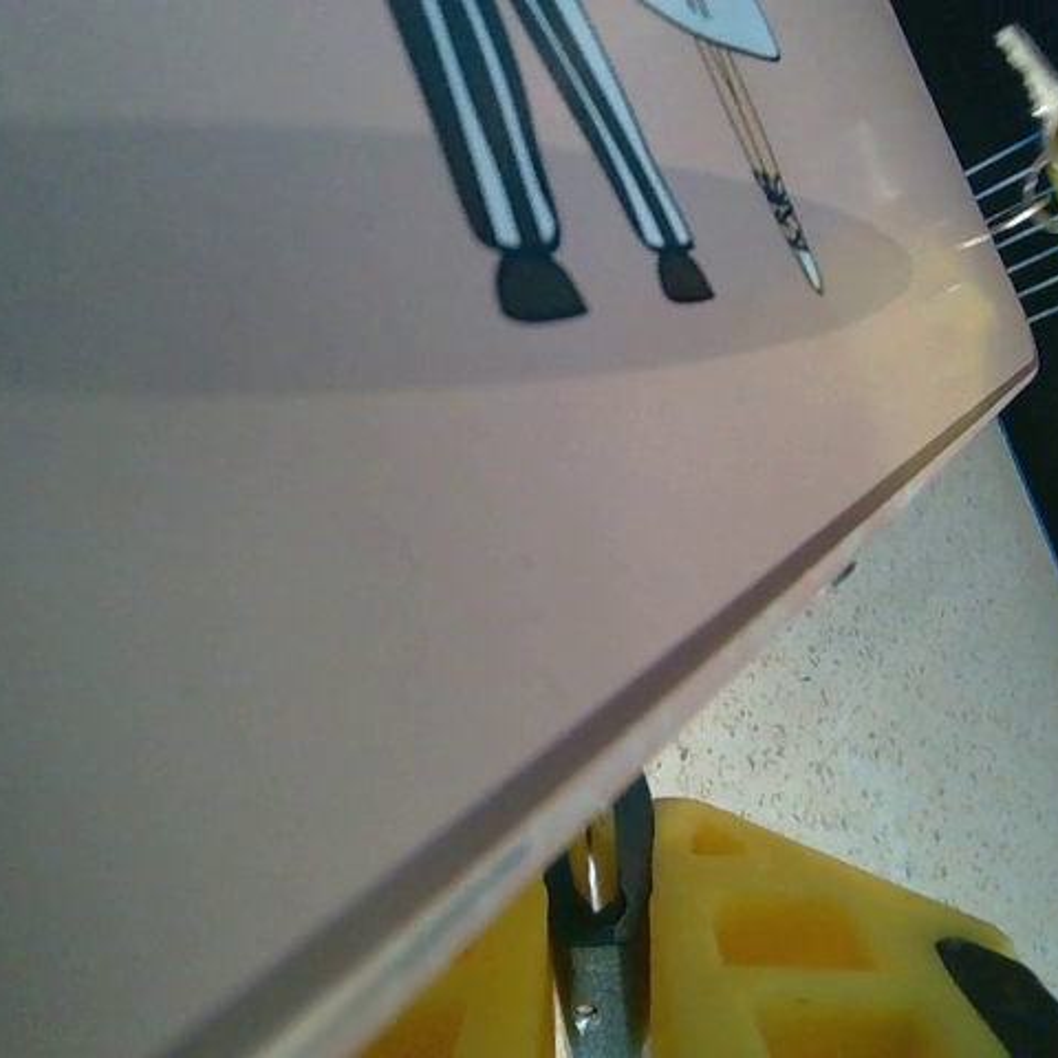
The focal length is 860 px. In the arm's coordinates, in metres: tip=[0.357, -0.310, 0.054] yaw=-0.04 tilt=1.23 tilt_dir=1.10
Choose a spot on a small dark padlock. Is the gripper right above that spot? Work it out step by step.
Small dark padlock: at (596, 944)
Where the gripper would land: (371, 882)
Error right in the image ≈ -0.018 m (as if seen from straight overhead; perspective puts the point's pixel right of the landing spot)
Error up in the image ≈ -0.012 m
Image right, in the arm's axes = (cos(yaw), sin(yaw)) = (cos(-0.04), sin(-0.04)) = (0.999, -0.040)
Image up, in the arm's axes = (-sin(yaw), cos(yaw)) = (0.040, 0.999)
Move = error right · image right + error up · image up = -0.018 · (0.999, -0.040) + (-0.012) · (0.040, 0.999) = (-0.018, -0.011) m
New position = tip + move = (0.357, -0.310) + (-0.018, -0.011) = (0.339, -0.321) m
Distance to move = √((-0.018)² + (-0.011)²) = 0.021 m
Lined up (within 0.02 m)? 0.021 ≥ 0.02, so no
